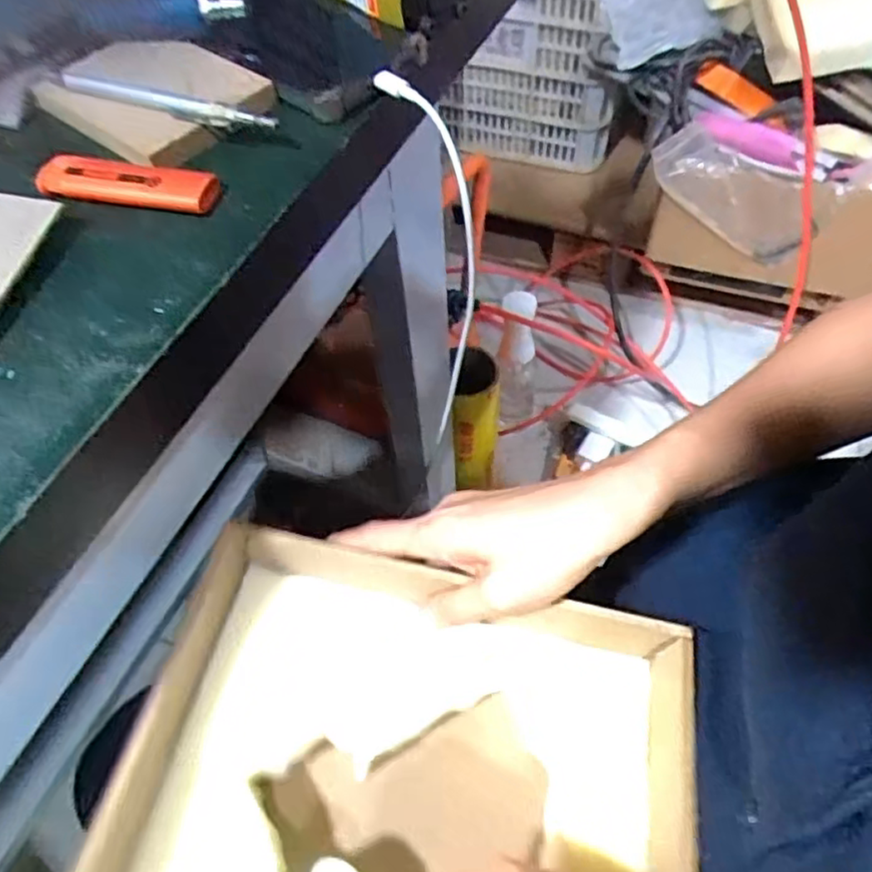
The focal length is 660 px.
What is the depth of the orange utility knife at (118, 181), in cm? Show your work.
Edges: (37, 173), (221, 196)
Physical span across the view ≈ 8.5 cm
Apparent span = √((221 − 37)² + (196 − 173)²) = 185 px
Distance = focal length × physical span ÷ apparent span = 660 × 8.5 ÷ 185 = 30.3 cm
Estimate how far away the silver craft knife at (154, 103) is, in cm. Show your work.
Edges: (58, 82), (278, 127)
Physical span across the view ≈ 10.9 cm
Apparent span = √((278 − 58)² + (127 − 82)²) = 225 px
Distance = focal length × physical span ÷ apparent span = 660 × 10.9 ÷ 225 = 32.0 cm
